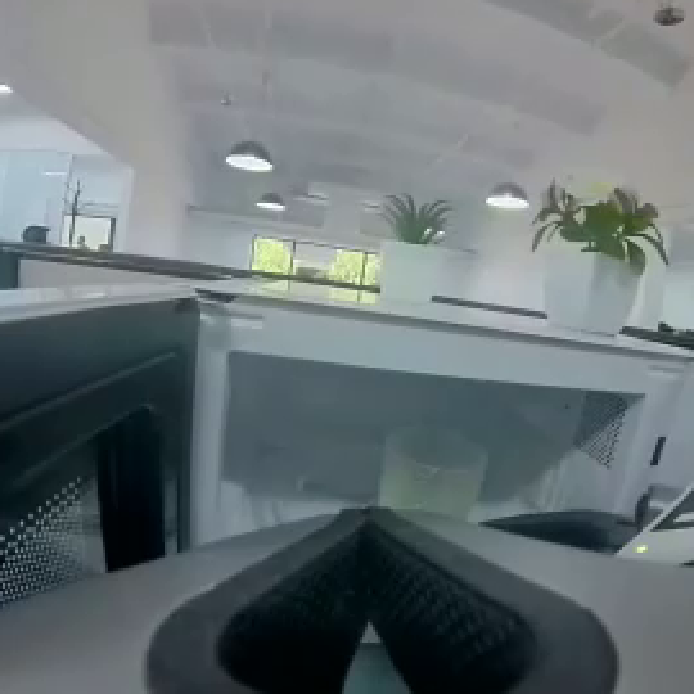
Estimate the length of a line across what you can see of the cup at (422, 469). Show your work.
Physical size ≈ 7.4 cm
Opposite edges: (380, 463), (484, 480)
Apparent size = √((484 - 380)² + (480 - 463)²) = 105 px
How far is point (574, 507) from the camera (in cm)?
28.5
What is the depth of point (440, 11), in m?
2.83
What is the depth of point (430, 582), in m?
0.07
